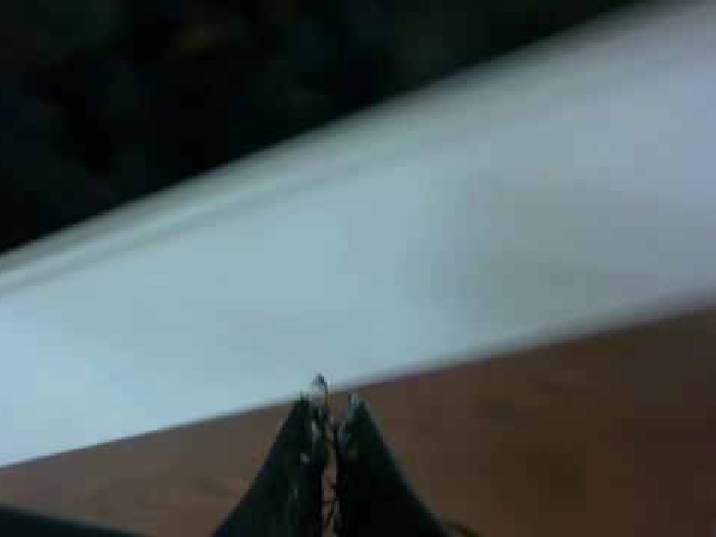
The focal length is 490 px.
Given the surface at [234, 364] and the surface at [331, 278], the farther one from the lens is the surface at [234, 364].
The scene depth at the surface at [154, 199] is 53.4 cm.
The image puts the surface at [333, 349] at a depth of 66.9 cm.
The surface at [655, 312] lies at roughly 66.0 cm from the camera.
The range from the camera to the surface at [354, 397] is 71.6 cm.
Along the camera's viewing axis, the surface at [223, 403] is 74.3 cm out.
